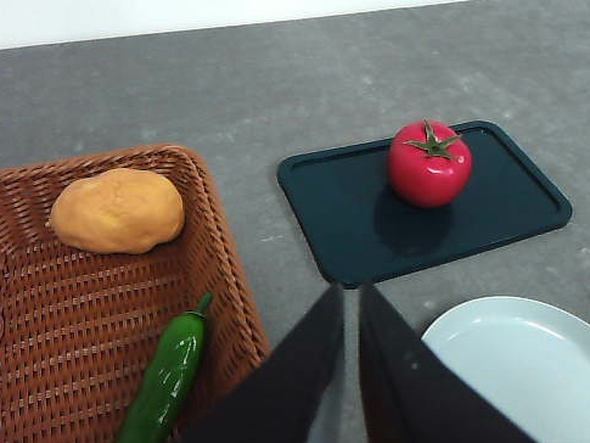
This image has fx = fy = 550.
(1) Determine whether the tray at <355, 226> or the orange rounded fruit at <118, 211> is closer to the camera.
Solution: The orange rounded fruit.
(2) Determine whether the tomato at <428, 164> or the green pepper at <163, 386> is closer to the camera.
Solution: The green pepper.
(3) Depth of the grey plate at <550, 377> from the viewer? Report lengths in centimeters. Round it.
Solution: 42 centimeters.
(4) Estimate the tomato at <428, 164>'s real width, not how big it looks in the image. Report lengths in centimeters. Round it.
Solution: 8 centimeters.
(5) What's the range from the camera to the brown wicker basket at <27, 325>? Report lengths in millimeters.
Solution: 395 millimeters.
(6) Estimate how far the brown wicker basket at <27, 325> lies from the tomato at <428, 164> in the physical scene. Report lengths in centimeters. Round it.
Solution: 34 centimeters.
